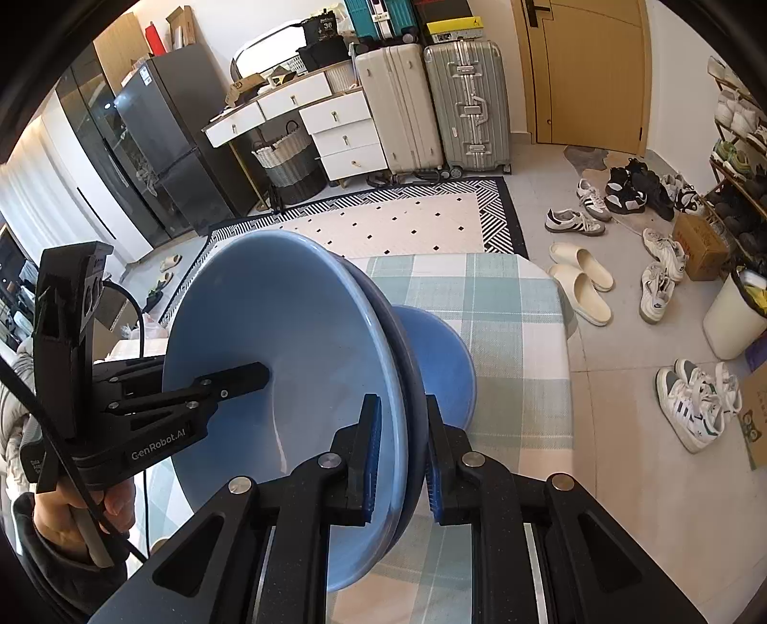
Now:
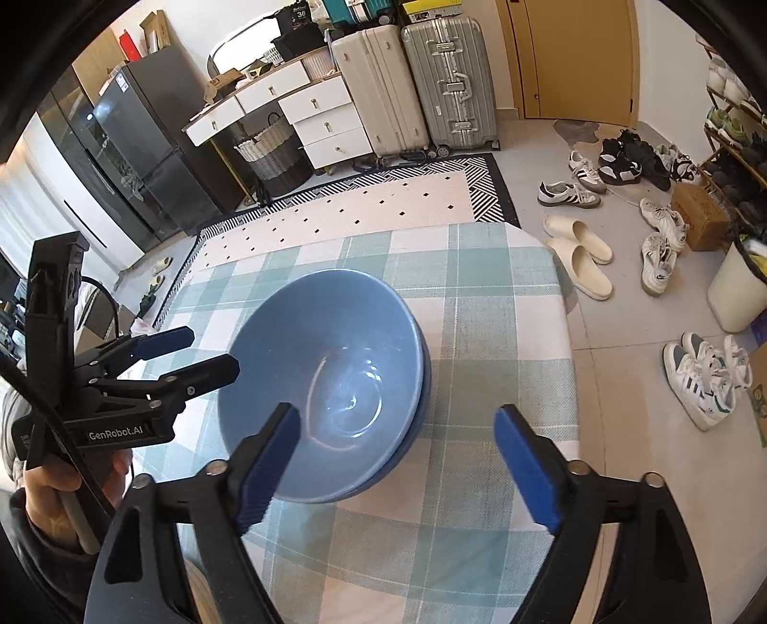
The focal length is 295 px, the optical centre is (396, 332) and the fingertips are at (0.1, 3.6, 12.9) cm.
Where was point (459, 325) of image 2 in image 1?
[474, 345]
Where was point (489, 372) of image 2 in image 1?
[497, 387]
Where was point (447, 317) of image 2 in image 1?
[463, 337]
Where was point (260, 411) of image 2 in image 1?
[281, 418]
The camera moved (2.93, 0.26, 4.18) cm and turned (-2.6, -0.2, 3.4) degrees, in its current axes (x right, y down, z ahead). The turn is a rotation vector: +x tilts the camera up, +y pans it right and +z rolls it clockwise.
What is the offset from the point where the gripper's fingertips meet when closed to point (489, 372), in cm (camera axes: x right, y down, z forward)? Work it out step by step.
Same point in image 1: (497, 387)
Lens distortion: too large to triangulate
Estimated depth ~ 27.8 cm
Right of the camera ~ 9.0 cm
Down from the camera ~ 4.0 cm
From the fingertips = (right, down, depth) - fingertips = (9.0, 4.0, 27.8) - (0.1, 3.6, 12.9) = (8.9, 0.4, 14.9) cm
Is that point where the fingertips would close? no
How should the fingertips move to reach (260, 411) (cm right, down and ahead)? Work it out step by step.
Same point in image 1: (281, 418)
Lens distortion: too large to triangulate
Estimated depth ~ 24.6 cm
Right of the camera ~ -12.7 cm
Down from the camera ~ 7.3 cm
From the fingertips = (right, down, depth) - fingertips = (-12.7, 7.3, 24.6) - (0.1, 3.6, 12.9) = (-12.8, 3.7, 11.7) cm
Is that point where the fingertips would close? no
